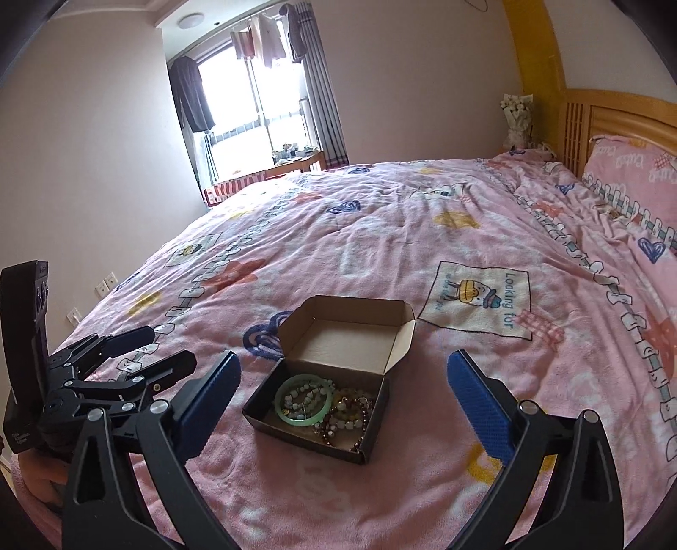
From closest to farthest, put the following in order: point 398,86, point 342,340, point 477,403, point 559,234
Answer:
point 477,403
point 342,340
point 559,234
point 398,86

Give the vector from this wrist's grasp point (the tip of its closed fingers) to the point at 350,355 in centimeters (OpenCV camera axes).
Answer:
(1.1, 6.3, 20.1)

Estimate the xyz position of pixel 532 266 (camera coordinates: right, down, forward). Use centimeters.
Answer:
(37.3, -2.4, 40.8)

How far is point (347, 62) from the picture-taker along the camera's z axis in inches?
57.46

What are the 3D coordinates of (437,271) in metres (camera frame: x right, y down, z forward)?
(0.181, -0.014, 0.468)

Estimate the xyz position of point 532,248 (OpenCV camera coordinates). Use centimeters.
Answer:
(41.1, -6.5, 44.8)

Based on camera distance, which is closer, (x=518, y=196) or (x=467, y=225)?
(x=467, y=225)

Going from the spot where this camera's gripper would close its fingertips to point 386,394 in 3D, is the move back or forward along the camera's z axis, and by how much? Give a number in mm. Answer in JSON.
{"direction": "forward", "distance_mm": 149}

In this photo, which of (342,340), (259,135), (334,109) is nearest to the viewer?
(342,340)

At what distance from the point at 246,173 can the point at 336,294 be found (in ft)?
7.43

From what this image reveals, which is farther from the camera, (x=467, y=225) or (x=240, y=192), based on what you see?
(x=240, y=192)

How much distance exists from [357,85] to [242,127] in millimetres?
1631

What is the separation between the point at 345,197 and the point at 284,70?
7.490ft

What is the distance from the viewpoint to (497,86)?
1.25 m

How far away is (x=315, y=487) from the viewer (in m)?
0.20

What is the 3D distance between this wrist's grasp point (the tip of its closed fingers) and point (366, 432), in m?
0.15

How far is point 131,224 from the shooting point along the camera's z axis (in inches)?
54.77

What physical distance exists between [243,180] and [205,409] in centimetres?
242.9

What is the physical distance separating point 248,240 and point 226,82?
108.90 inches

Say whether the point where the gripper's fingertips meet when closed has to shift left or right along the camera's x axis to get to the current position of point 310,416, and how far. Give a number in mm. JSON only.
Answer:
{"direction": "left", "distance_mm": 38}

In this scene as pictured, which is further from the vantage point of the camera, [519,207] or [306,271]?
[519,207]

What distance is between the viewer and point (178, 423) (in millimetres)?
62

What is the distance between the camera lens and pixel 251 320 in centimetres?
45.0

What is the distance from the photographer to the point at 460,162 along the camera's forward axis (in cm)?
114.2

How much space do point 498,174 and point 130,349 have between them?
1.27 metres

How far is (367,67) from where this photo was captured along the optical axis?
1450 mm

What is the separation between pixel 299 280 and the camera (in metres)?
0.52
